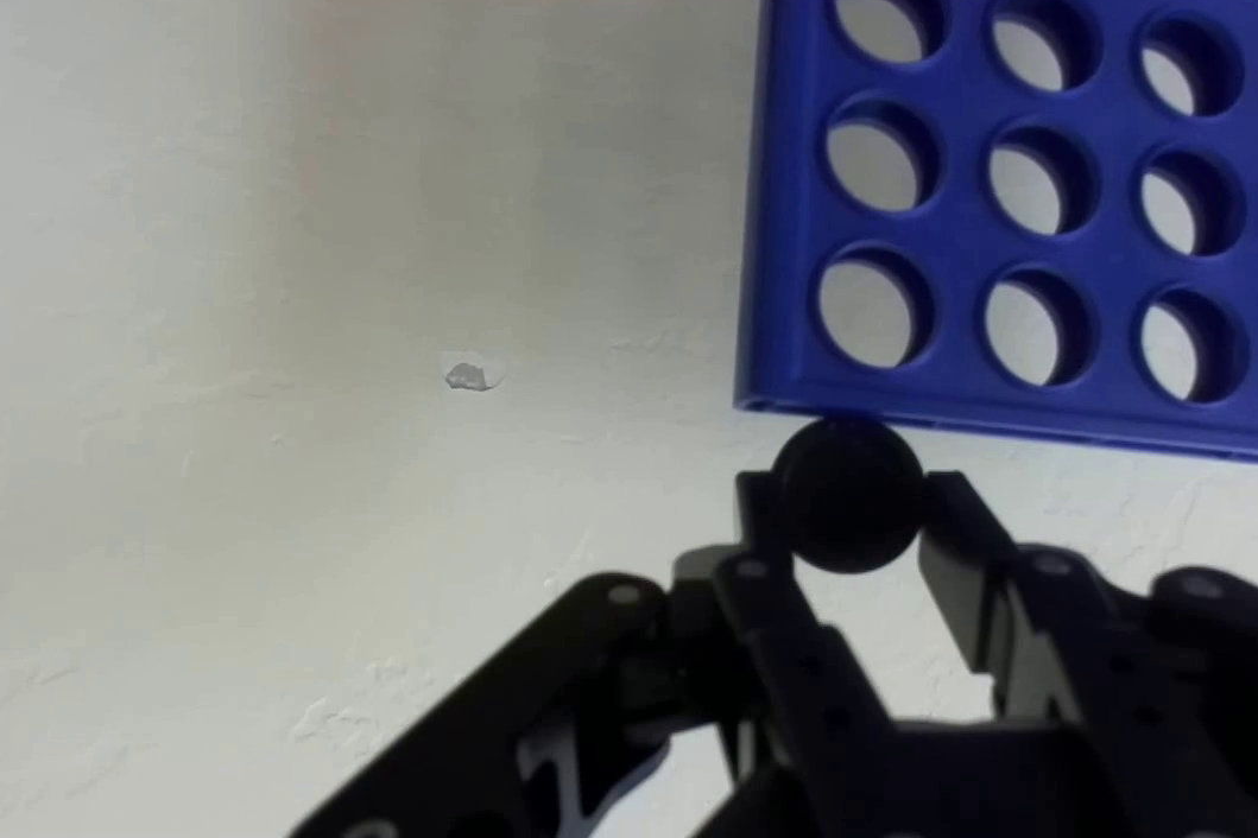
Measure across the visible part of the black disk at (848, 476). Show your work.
True size ≈ 3.0 cm
Opposite edges: (837, 417), (867, 572)
Apparent size = sqrt((867 - 837)^2 + (572 - 417)^2) = 158 px
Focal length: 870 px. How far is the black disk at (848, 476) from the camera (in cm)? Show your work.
Depth = focal length * true size / apparent size = 870 * 3.0 / 158 = 16.5 cm
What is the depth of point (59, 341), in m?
0.245
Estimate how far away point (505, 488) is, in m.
0.268
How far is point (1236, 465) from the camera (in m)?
0.338
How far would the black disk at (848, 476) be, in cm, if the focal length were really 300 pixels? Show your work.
Depth = focal length * true size / apparent size = 300 * 3.0 / 158 = 5.7 cm
